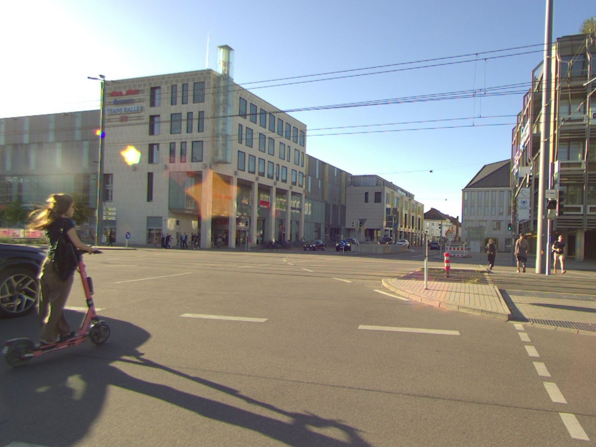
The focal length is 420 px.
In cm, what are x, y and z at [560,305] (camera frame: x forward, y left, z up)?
(763, -509, -153)

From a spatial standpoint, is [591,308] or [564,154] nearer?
[591,308]

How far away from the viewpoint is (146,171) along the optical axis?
184 ft

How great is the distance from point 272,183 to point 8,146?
128ft

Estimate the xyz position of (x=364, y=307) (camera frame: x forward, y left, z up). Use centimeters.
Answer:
(742, -121, -146)

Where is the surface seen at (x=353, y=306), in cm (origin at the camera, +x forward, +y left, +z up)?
(754, -103, -146)

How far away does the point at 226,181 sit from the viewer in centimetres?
6099

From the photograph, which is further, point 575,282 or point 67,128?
point 67,128

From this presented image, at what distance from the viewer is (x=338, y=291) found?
9.25m

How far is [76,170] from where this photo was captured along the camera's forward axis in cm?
6096

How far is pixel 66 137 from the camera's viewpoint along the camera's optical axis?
6166 cm

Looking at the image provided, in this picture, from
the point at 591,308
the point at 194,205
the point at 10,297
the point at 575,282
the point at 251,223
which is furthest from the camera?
the point at 251,223

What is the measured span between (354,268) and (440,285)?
5875 mm

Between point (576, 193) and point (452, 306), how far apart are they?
1536 inches

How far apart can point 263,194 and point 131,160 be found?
69.4 ft

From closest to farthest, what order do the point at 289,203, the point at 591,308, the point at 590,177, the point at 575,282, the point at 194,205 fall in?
the point at 591,308 → the point at 575,282 → the point at 590,177 → the point at 194,205 → the point at 289,203

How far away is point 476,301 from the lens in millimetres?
7595

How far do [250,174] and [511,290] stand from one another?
53227 mm

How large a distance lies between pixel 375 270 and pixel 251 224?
47719 mm

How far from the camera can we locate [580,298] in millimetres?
8528

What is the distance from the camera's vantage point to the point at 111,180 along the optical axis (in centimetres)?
5797

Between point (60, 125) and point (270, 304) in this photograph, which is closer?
point (270, 304)

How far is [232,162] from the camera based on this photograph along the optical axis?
56775mm
